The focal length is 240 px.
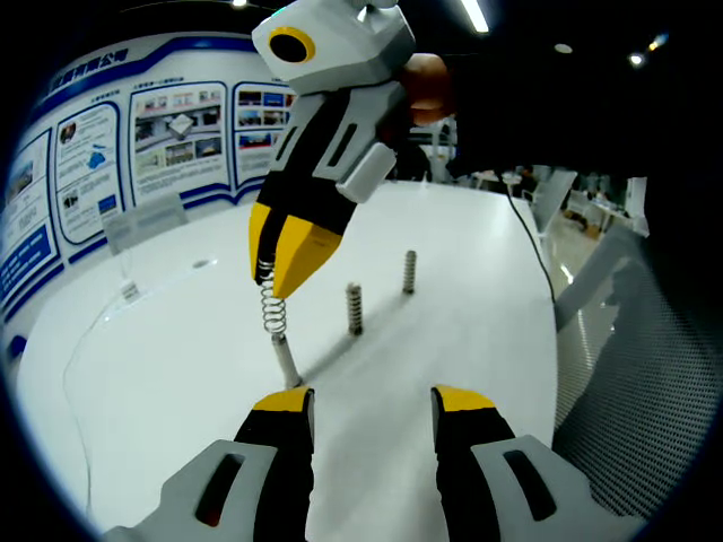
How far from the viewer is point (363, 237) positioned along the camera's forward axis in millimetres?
522

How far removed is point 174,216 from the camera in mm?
813

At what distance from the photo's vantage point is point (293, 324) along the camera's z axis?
26.3 centimetres

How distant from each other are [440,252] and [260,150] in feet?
7.653

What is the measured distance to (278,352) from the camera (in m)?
0.161

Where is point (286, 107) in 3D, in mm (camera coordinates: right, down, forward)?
(-876, -1835, 2013)

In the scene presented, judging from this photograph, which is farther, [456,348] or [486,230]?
[486,230]

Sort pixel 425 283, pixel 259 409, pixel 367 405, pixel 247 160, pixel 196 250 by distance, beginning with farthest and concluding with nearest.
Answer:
pixel 247 160
pixel 196 250
pixel 425 283
pixel 367 405
pixel 259 409

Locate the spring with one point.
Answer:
(271, 306)

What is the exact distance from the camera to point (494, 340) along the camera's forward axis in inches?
9.16

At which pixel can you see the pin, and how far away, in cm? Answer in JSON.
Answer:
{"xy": [289, 361], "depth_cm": 16.9}

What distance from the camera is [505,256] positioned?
1.424 ft

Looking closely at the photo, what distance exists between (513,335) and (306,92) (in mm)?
305

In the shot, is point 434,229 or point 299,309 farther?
point 434,229

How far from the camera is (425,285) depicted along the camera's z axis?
0.340 m

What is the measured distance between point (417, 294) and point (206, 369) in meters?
0.275

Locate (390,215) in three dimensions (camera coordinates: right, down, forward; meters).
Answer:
(0.069, -0.187, 0.703)

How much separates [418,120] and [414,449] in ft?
0.816

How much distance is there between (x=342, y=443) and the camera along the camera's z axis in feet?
0.469
